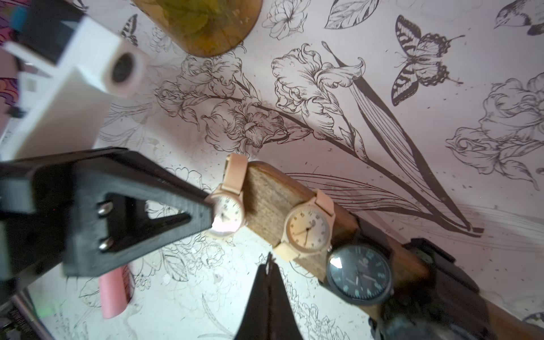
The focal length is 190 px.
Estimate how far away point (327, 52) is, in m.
0.231
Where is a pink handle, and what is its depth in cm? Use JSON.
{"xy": [110, 281], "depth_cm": 24.2}
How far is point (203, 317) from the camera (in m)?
0.237
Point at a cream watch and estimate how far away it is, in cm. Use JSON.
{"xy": [306, 236], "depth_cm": 12.9}
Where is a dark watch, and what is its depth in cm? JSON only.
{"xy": [359, 273], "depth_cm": 12.4}
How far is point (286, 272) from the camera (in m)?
0.221
